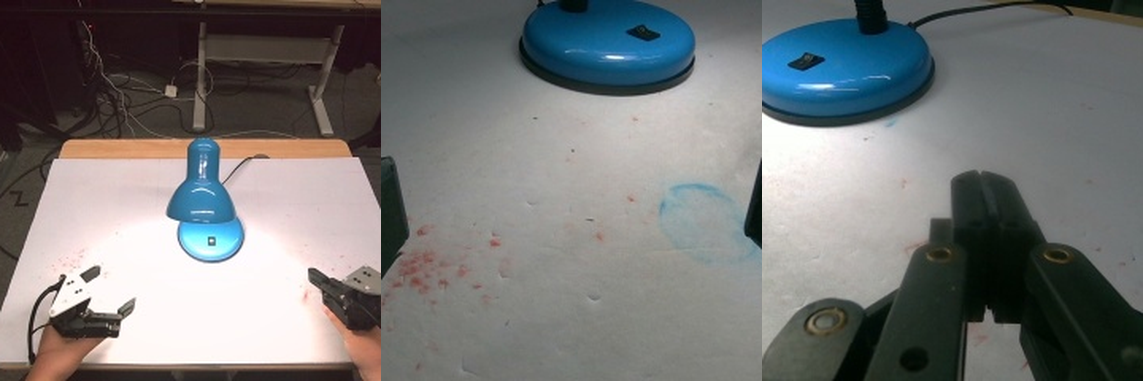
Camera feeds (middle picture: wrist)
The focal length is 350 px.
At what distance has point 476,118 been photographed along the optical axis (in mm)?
213

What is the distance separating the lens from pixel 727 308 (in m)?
0.133

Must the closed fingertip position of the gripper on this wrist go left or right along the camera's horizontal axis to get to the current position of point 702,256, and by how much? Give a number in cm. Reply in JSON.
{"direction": "right", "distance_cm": 5.6}

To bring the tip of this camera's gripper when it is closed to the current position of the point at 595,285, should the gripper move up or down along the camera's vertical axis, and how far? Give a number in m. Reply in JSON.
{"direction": "down", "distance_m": 0.042}

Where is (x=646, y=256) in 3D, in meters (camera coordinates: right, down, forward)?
(0.032, 0.028, 0.148)

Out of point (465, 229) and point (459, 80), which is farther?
point (459, 80)

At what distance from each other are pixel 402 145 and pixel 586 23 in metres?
0.169

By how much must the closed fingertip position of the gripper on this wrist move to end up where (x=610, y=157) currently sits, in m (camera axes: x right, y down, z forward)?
(0.021, -0.014, 0.086)

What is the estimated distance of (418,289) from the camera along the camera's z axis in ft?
0.423

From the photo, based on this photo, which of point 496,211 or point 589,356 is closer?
point 589,356

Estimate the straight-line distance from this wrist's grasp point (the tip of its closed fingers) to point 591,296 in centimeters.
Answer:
5.2

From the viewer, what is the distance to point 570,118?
0.722 feet

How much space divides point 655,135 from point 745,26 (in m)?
0.236

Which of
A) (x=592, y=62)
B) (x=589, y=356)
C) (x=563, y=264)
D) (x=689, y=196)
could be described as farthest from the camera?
(x=592, y=62)

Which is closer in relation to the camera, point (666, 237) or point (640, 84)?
point (666, 237)

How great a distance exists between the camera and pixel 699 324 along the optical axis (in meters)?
0.128

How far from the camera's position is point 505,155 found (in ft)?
0.621

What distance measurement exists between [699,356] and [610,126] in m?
0.138

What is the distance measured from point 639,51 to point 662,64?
0.062ft

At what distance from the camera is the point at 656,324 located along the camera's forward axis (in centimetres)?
12.7

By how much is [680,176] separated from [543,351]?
115mm

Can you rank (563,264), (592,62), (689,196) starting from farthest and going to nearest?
(592,62)
(689,196)
(563,264)

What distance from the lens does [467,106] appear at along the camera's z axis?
0.727ft

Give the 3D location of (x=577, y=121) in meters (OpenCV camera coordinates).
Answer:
(0.003, -0.043, 0.218)

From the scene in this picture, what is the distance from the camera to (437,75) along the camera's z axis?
0.816 feet

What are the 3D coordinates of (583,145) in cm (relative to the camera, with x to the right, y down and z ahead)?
(0.7, -2.6, 20.0)

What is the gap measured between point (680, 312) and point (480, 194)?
0.336 ft
